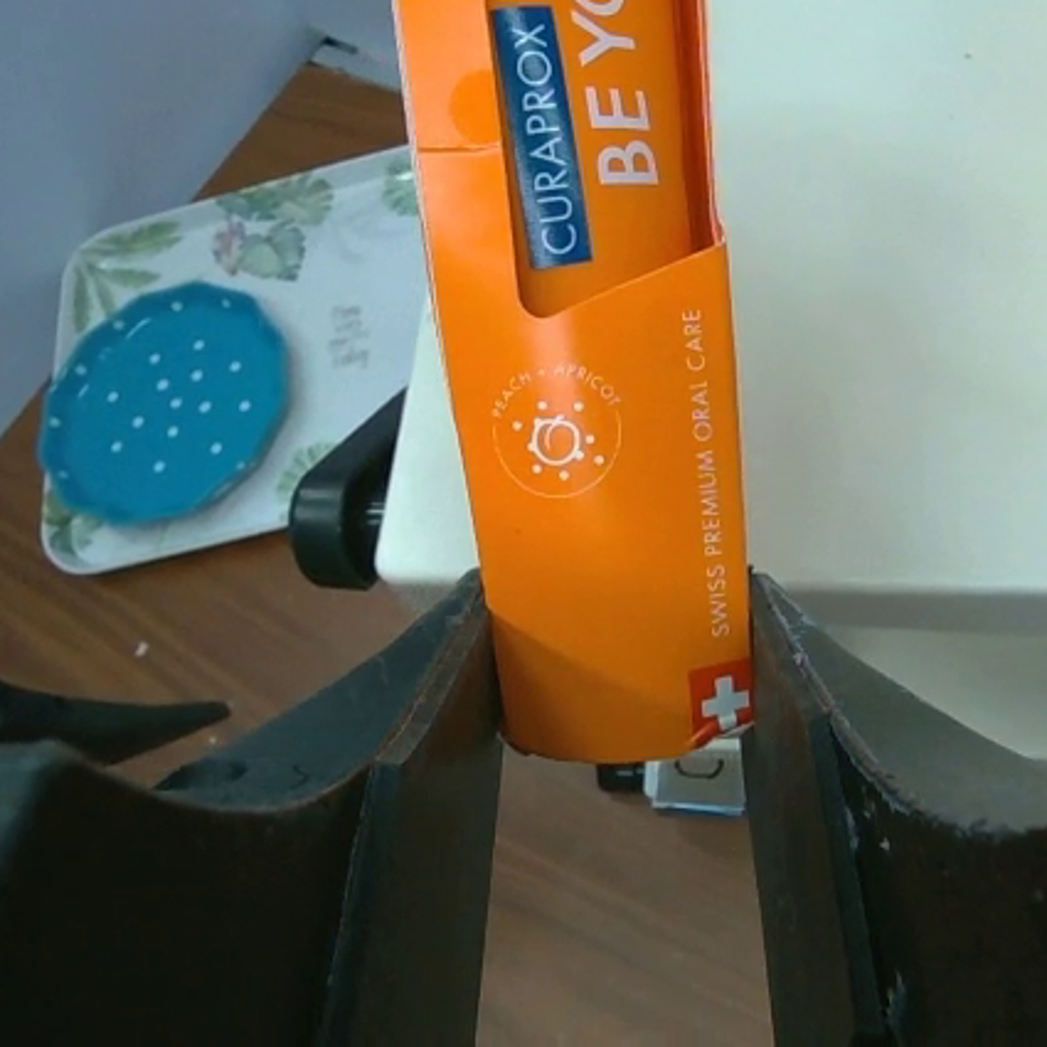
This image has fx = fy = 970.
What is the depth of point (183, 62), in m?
0.804
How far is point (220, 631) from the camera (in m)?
0.652
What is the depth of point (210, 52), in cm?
82.3
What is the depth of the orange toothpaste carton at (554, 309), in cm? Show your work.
Real size ≈ 3.7 cm
Opposite edges: (436, 318), (728, 296)
Size in the image = √((728 − 436)² + (318 − 296)²) = 293 px
Depth = focal length × real size ÷ size in the image = 970 × 3.7 ÷ 293 = 12.2 cm
